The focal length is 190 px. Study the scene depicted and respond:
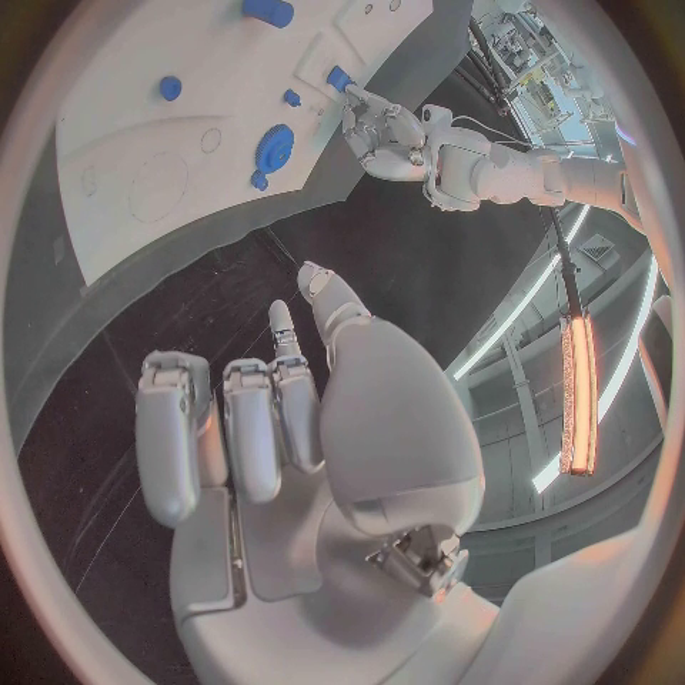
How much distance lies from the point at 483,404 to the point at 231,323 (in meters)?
3.102

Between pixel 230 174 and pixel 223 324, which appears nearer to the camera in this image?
pixel 230 174

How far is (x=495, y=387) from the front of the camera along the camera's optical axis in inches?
86.73

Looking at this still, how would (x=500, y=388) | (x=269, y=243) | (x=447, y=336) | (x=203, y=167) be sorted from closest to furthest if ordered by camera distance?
1. (x=203, y=167)
2. (x=269, y=243)
3. (x=447, y=336)
4. (x=500, y=388)

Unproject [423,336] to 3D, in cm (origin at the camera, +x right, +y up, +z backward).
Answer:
(57.6, 3.5, -118.7)

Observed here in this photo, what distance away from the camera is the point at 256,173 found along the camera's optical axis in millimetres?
221

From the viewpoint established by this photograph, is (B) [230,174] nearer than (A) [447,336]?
Yes

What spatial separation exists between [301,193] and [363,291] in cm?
71.7

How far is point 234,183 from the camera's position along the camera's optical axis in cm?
20.7

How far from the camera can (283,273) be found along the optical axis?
924 mm

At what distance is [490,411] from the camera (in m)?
2.149

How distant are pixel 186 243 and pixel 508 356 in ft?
10.440

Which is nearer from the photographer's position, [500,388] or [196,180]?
[196,180]

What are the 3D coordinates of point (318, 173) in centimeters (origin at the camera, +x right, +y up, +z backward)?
(-3.8, 31.7, -38.3)

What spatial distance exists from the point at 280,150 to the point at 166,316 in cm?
66.5

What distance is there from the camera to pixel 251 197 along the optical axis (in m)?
0.263

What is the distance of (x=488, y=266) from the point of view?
0.956 metres

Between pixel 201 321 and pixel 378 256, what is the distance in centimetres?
89.1

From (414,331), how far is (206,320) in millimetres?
1129

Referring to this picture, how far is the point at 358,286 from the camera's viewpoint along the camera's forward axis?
1.065 metres

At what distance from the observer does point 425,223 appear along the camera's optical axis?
897mm

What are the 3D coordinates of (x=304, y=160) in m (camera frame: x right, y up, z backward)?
(-0.057, 0.274, -0.298)

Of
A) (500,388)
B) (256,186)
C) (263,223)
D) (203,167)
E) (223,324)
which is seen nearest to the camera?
(203,167)
